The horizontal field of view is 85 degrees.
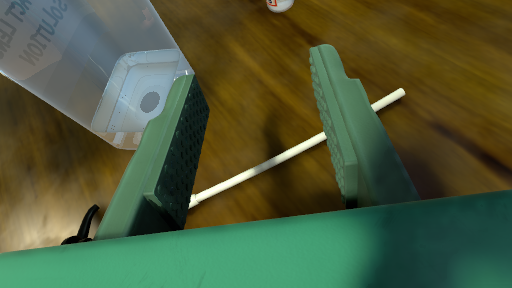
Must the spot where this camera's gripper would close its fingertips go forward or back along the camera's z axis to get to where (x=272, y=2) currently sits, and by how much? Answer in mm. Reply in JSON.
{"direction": "forward", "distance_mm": 128}

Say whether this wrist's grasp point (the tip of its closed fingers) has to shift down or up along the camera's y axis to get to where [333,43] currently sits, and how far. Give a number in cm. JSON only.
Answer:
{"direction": "up", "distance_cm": 5.2}

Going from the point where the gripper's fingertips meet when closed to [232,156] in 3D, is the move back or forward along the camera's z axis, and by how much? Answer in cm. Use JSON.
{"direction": "forward", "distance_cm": 7.8}

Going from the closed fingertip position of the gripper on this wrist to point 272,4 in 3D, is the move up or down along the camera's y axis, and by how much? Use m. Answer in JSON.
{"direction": "up", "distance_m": 0.098}

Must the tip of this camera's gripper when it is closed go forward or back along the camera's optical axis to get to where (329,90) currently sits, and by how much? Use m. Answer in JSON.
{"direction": "back", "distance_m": 0.045}

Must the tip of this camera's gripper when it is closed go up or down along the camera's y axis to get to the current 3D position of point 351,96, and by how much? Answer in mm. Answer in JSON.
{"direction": "down", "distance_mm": 21}

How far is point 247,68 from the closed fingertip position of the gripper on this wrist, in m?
0.120

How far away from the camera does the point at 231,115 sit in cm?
23.8

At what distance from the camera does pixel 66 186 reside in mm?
244

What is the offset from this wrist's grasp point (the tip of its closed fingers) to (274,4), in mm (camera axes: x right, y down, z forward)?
(18, -98, 129)

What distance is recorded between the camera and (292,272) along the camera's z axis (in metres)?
0.043

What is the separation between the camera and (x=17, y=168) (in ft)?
0.873

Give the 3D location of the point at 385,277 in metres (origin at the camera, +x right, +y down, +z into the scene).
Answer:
(0.018, 0.019, 0.039)

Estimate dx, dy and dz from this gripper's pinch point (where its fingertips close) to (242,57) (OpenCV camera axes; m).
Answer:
(-0.012, -0.045, 0.123)

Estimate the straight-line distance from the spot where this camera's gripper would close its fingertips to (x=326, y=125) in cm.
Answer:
5.8

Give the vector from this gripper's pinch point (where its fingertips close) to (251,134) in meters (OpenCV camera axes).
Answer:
(-0.003, 0.029, 0.083)

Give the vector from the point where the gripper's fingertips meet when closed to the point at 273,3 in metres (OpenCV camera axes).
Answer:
(0.017, -0.099, 0.129)
